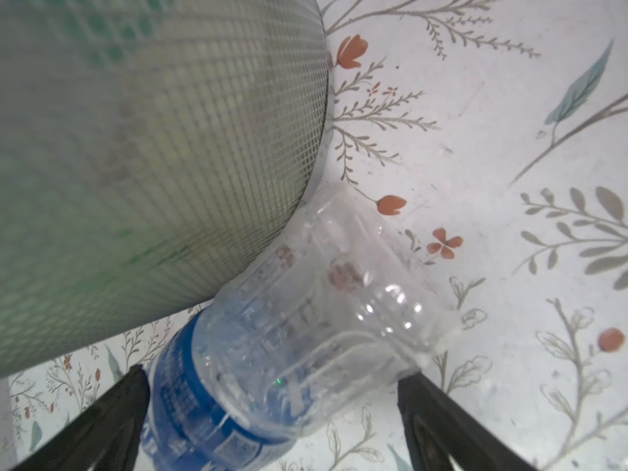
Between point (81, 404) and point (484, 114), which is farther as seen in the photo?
point (81, 404)

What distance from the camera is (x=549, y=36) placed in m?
0.10

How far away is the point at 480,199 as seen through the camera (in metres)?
0.11

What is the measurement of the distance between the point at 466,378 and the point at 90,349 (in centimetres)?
27.5

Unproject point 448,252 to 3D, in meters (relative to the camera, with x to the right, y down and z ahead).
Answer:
(0.053, 0.006, 0.114)

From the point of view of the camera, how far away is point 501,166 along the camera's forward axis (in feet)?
0.36

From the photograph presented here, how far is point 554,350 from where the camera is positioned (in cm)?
10.3

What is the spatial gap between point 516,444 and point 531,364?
28mm

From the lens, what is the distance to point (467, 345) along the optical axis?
4.39 inches

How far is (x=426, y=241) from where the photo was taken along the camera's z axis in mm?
117

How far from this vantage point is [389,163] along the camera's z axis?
123 mm

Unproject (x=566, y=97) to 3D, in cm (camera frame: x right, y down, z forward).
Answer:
(8.6, -4.5, 10.3)

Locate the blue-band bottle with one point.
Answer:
(289, 346)

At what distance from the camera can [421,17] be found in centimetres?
11.9

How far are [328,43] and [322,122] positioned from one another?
41 millimetres

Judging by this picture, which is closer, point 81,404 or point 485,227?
point 485,227

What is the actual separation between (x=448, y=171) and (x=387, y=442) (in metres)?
0.11

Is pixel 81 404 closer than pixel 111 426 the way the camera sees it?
No
